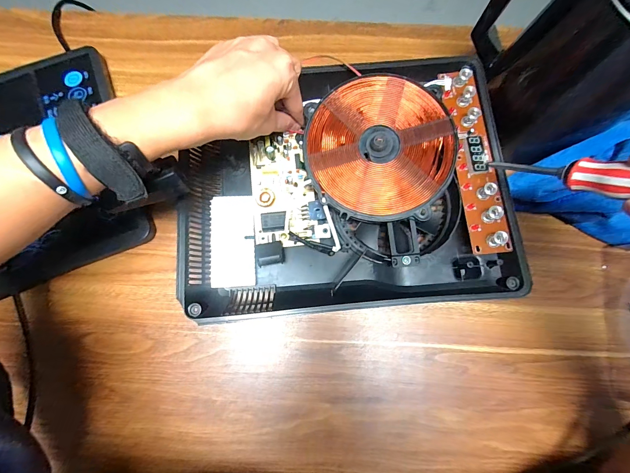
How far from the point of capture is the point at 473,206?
308 mm

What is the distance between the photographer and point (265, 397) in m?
0.314

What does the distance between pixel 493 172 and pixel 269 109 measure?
23.9cm

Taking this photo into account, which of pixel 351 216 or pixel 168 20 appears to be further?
pixel 168 20

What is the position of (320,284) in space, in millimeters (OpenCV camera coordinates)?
(6, 53, 328)

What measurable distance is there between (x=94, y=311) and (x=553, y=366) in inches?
19.97

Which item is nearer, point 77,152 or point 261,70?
point 77,152

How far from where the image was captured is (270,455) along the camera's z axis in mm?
303

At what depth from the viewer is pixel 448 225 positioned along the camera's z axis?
0.326m

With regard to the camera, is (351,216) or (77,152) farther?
(351,216)

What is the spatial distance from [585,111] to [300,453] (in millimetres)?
451

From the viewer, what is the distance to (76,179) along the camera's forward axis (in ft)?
0.666

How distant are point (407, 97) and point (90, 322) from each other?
42.7cm

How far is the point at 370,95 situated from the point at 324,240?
165 mm

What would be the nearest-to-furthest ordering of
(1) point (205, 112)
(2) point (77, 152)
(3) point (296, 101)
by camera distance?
1. (2) point (77, 152)
2. (1) point (205, 112)
3. (3) point (296, 101)

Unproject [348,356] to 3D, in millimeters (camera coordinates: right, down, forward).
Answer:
(36, 130, 324)

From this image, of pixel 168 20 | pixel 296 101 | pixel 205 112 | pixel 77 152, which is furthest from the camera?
pixel 168 20

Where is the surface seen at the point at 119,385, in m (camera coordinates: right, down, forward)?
(-0.211, 0.160, 0.321)

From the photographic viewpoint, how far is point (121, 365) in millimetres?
324

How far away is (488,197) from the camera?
0.312m

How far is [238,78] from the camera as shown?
0.782 ft

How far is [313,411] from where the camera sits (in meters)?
0.310

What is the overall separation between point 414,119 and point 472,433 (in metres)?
0.336
